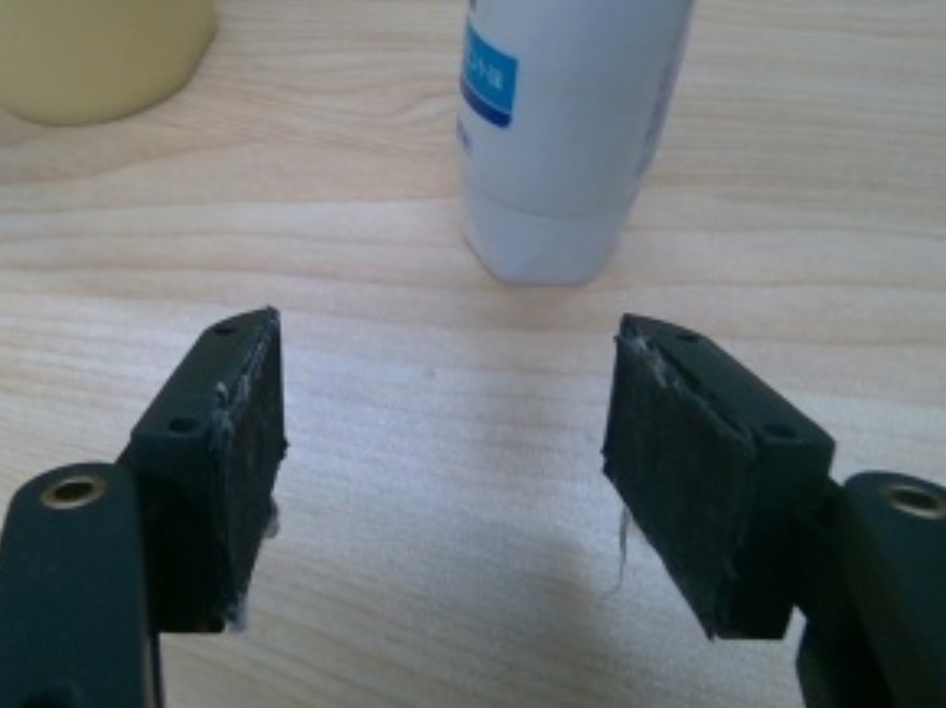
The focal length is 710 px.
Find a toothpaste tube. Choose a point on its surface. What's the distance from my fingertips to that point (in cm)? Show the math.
Where the fingertips would meet: at (446, 383), depth ≈ 11.2 cm
Toothpaste tube: at (565, 99), depth ≈ 11.1 cm
Ahead = object depth - fingertip depth = 11.1 - 11.2 = -0.1 cm
Right of the fingertips ≈ 1.9 cm
Down from the fingertips ≈ -4.5 cm
Total distance = √(ahead² + right² + down²) = √((-0.1)² + 1.9² + (-4.5)²) = 4.9 cm
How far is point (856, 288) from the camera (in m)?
0.151
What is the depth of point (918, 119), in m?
0.177
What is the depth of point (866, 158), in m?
0.171
